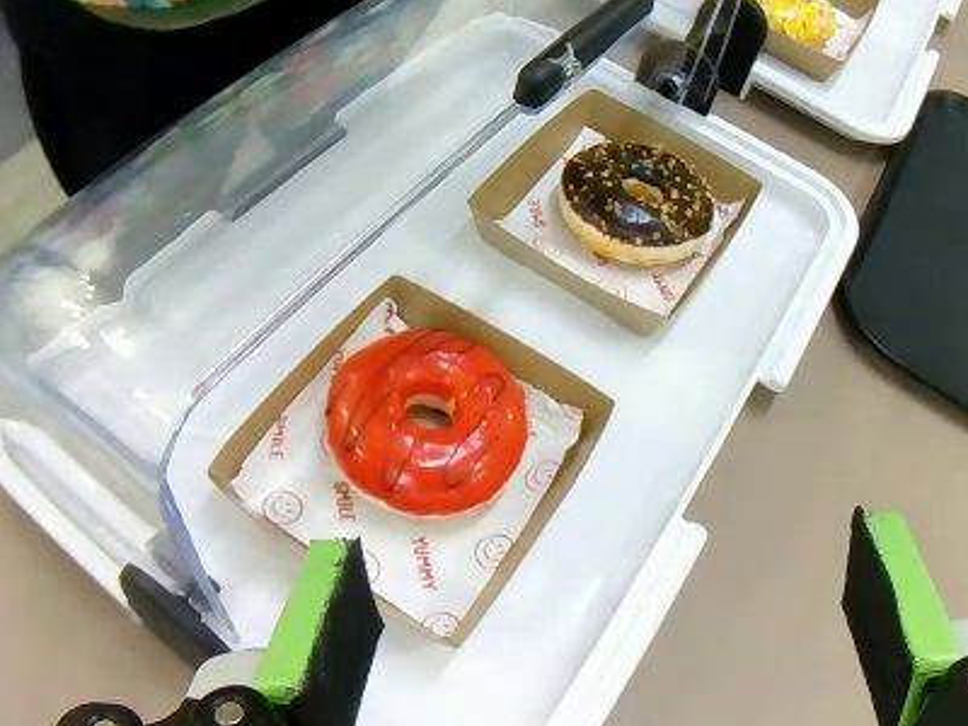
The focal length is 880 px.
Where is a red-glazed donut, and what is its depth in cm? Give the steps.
Location: (415, 468)
Edge pixels: (327, 423), (526, 423)
Size in the image = 526 - 327 = 199 px
Actual size: about 9.1 cm
Depth = focal length * actual size / size in the image = 880 * 9.1 / 199 = 40.2 cm
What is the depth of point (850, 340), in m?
0.521
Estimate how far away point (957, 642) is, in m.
0.095
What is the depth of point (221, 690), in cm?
9.3
